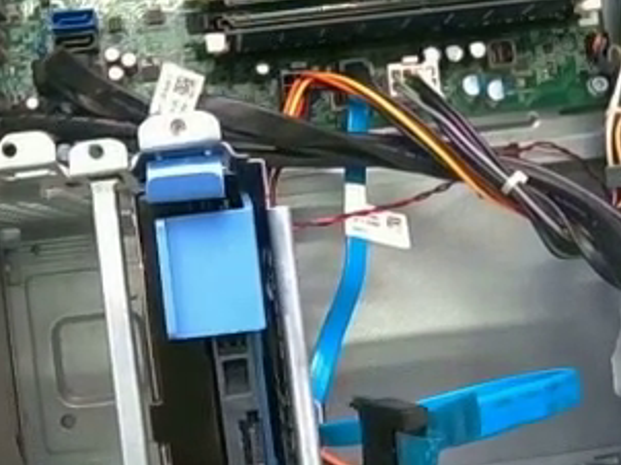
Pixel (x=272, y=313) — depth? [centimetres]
18.6 centimetres
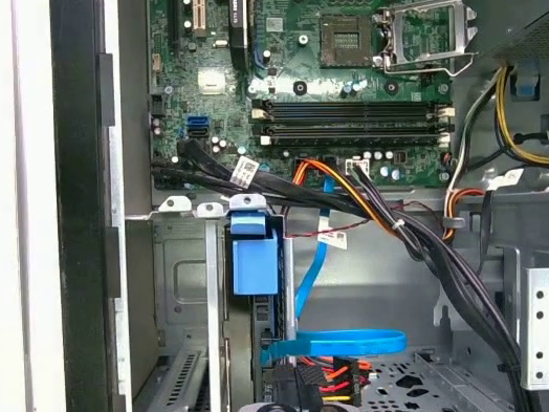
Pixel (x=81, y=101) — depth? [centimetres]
17.7 centimetres
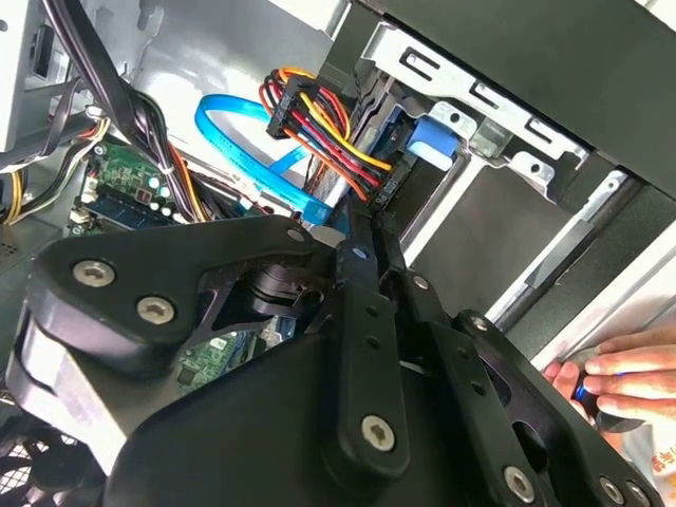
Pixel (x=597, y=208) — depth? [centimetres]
14.8 centimetres
